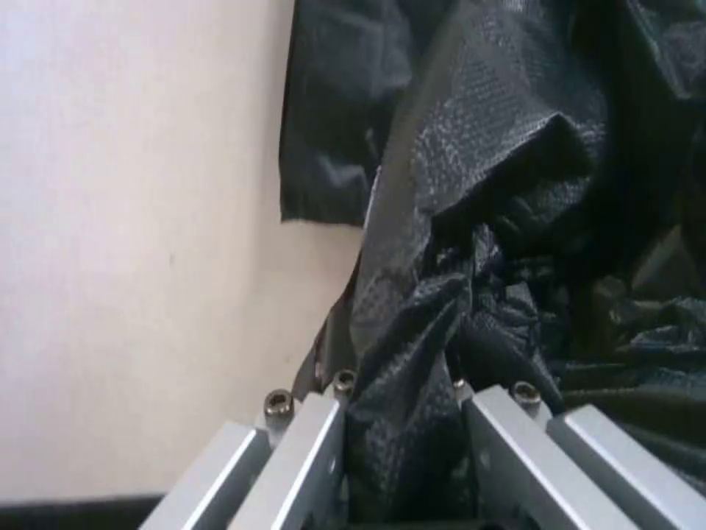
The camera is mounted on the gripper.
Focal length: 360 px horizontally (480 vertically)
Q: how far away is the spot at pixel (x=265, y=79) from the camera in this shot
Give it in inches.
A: 13.3 inches
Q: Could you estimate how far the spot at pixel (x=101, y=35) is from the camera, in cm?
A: 29.5 centimetres
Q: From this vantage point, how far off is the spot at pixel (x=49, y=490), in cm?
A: 47.8 centimetres
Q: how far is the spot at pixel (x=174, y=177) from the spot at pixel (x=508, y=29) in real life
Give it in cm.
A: 33.0 centimetres
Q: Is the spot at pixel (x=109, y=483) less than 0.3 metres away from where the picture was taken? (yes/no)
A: No
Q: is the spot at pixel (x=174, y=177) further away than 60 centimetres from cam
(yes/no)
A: No
